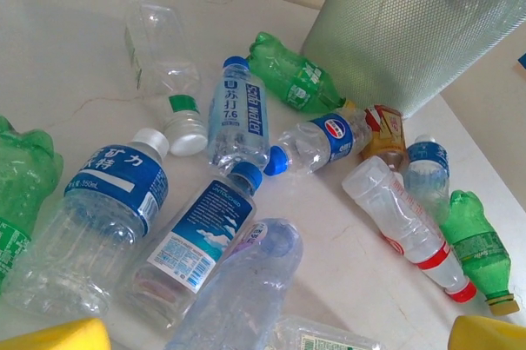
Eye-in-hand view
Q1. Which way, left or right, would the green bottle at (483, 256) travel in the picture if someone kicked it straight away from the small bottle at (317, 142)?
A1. right

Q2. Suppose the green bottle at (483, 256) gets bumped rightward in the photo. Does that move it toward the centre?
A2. no

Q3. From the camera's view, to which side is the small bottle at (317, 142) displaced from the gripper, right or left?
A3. right

